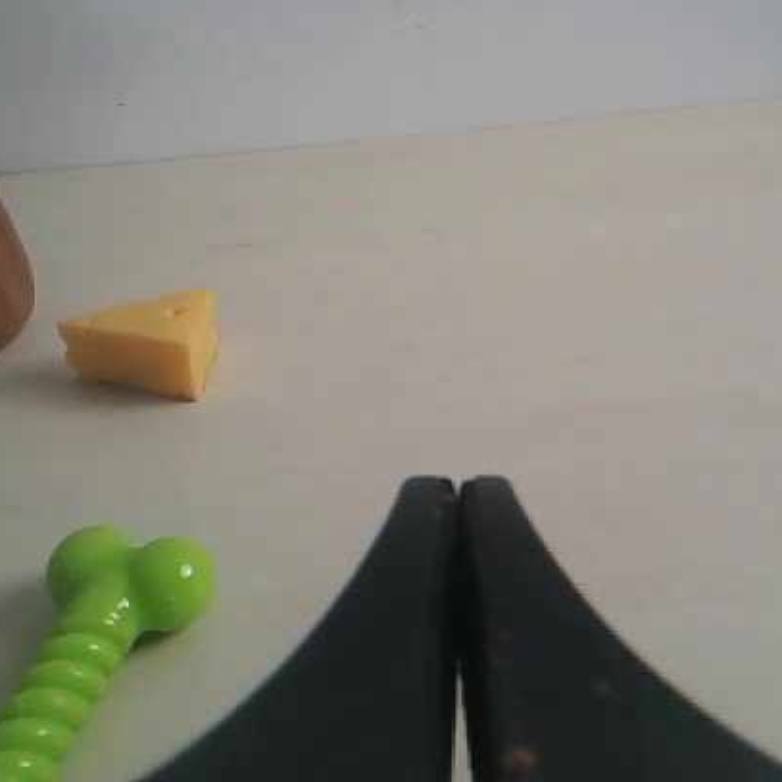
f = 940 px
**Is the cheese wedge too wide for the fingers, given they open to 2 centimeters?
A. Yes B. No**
A

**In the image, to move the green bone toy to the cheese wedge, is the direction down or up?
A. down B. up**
B

